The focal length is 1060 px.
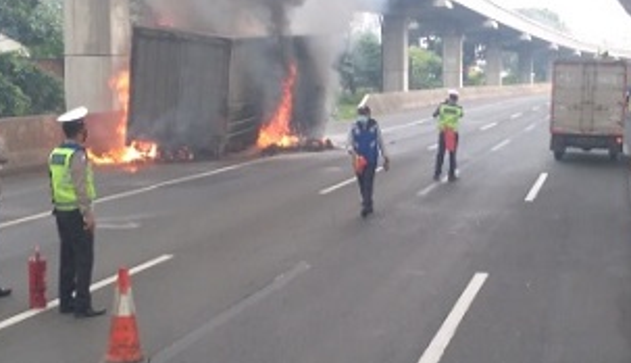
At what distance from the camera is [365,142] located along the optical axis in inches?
530

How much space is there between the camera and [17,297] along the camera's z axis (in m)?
8.86

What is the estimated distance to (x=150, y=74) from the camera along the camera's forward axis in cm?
2013

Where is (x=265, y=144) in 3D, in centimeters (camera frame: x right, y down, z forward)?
(-116, -85, 2461)

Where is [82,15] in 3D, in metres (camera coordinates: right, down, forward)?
(-5.34, -3.79, 24.32)

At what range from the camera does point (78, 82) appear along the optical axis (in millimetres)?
24652

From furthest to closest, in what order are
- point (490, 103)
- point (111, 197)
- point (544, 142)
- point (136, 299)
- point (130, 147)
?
point (490, 103) > point (544, 142) > point (130, 147) > point (111, 197) > point (136, 299)

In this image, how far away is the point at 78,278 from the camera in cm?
808

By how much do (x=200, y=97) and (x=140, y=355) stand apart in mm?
15299

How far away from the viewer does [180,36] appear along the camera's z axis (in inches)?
790

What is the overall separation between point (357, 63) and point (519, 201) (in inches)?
2361

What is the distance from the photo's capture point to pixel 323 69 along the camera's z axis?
25.1 meters

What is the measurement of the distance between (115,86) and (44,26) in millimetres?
16558

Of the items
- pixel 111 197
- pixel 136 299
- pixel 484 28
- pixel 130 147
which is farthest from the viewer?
pixel 484 28

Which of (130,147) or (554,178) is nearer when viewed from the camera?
(554,178)

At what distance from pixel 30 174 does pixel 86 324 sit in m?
12.8

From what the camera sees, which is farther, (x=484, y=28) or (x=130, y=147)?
(x=484, y=28)

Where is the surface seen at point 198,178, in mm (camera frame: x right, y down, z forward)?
(-2062, -56, 18799)

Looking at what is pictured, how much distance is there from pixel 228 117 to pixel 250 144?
192 cm

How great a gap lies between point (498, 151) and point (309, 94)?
4.72 metres

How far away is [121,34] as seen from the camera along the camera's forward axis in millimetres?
24765

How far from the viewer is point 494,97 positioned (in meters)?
78.8

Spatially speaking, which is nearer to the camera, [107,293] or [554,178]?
[107,293]
